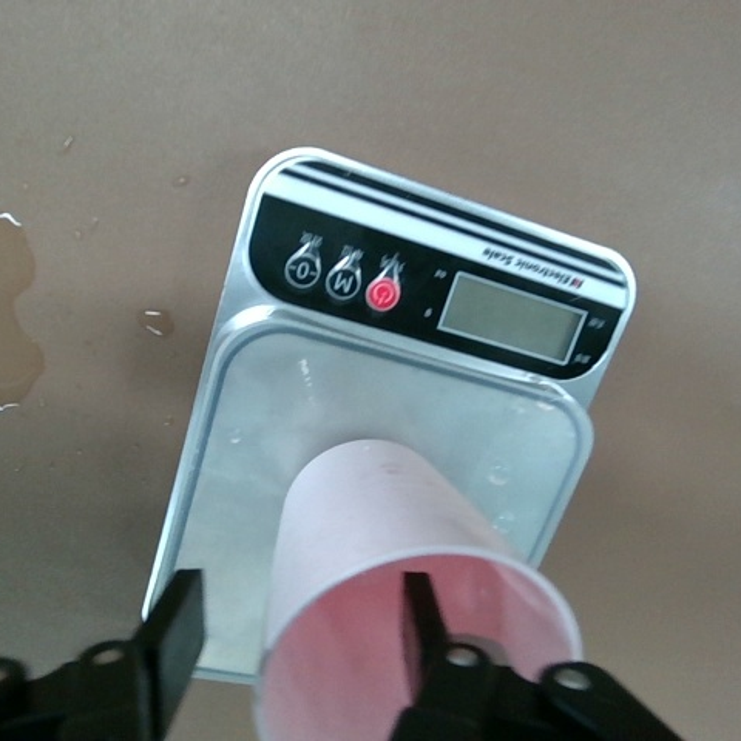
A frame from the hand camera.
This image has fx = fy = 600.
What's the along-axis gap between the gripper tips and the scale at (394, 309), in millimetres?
Roughly 56 millimetres.
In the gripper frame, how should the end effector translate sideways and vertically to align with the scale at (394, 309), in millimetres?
30 millimetres to the right, then 82 millimetres up.
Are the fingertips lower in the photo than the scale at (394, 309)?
Yes.
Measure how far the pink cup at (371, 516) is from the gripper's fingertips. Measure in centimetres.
Roughly 3.1 centimetres.
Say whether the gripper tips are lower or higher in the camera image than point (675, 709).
Higher.
